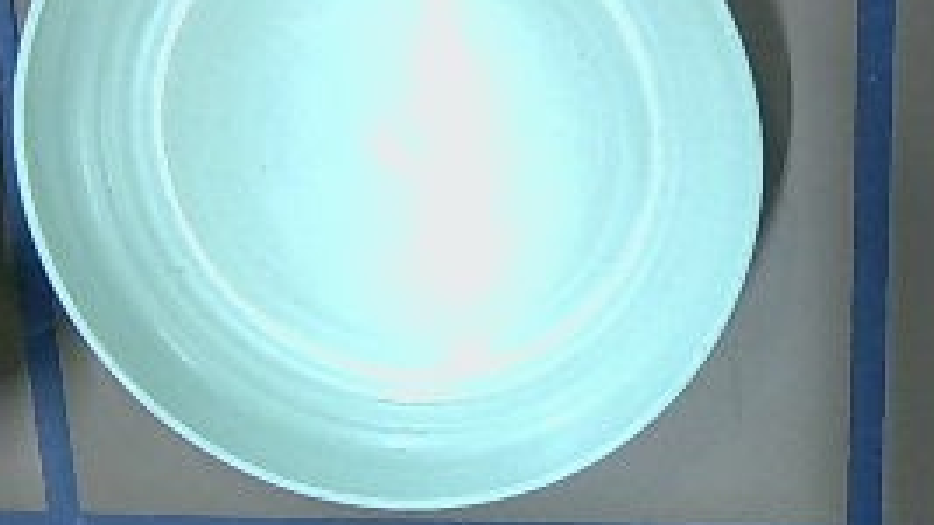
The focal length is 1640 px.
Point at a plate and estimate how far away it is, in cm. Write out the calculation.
Pixel: (390, 103)
Edge pixels: (15, 140), (757, 140)
Size in pixels = 757 − 15 = 742 px
True size ≈ 19.6 cm
Depth = focal length × true size / size in pixels = 1640 × 19.6 / 742 = 43.3 cm
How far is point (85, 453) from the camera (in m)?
0.486
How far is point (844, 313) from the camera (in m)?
0.457
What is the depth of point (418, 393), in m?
0.460
